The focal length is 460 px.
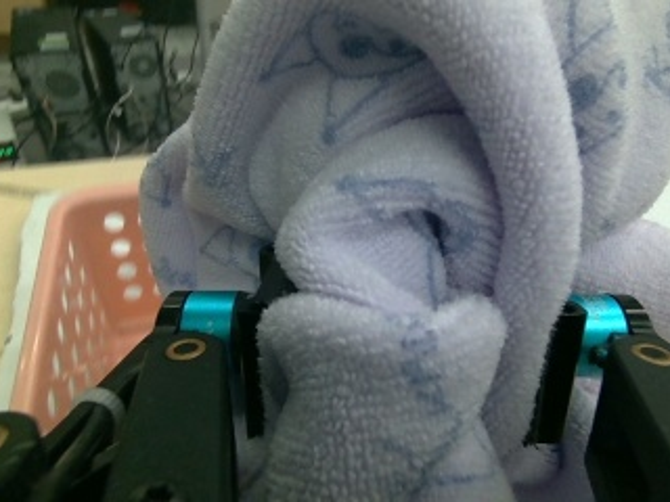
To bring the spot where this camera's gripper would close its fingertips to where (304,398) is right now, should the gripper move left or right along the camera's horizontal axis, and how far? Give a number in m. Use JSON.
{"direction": "left", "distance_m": 0.017}

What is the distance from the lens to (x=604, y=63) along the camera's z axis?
65 millimetres

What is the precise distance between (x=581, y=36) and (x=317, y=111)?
0.132 feet

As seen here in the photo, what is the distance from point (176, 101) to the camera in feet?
5.627

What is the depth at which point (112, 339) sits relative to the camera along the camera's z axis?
0.796ft

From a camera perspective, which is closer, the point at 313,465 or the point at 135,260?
the point at 313,465

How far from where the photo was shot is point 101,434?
0.064 metres

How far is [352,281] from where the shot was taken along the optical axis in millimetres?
62

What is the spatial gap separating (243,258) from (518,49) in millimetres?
66

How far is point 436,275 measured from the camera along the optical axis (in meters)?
0.066

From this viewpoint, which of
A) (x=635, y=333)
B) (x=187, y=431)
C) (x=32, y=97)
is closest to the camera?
(x=187, y=431)

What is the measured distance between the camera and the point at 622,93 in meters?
0.066

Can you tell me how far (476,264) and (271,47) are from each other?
4.5 cm

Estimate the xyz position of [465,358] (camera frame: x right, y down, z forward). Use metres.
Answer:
(0.017, 0.014, 0.060)

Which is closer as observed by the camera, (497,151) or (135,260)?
(497,151)

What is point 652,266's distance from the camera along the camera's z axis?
9.1 cm

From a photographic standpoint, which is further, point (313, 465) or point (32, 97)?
point (32, 97)

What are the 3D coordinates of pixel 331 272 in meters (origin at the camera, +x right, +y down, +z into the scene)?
(0.000, 0.003, 0.063)

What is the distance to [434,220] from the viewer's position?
0.217ft

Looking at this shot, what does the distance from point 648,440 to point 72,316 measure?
0.198 m

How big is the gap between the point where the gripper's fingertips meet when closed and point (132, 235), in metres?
0.161

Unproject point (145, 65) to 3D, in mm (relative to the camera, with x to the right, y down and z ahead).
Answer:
(-591, -579, 1430)

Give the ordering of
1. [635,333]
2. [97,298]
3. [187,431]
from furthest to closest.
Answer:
[97,298], [635,333], [187,431]

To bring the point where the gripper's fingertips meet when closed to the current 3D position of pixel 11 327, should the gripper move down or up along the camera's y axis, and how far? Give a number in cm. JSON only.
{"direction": "down", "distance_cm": 3.7}

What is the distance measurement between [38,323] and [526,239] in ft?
0.542

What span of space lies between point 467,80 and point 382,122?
0.015 meters

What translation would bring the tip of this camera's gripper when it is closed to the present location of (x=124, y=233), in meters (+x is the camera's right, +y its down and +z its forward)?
(-0.116, -0.016, 0.112)
